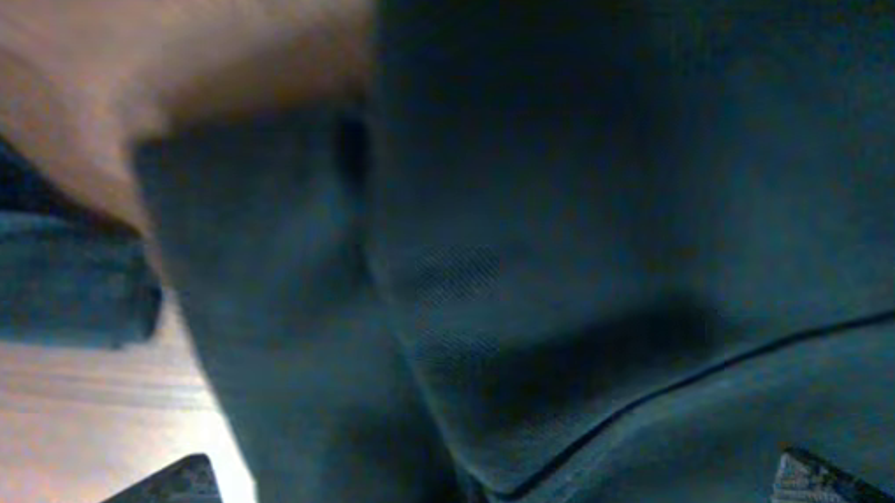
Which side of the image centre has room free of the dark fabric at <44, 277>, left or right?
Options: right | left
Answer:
right
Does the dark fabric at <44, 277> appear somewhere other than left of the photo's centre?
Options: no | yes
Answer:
no
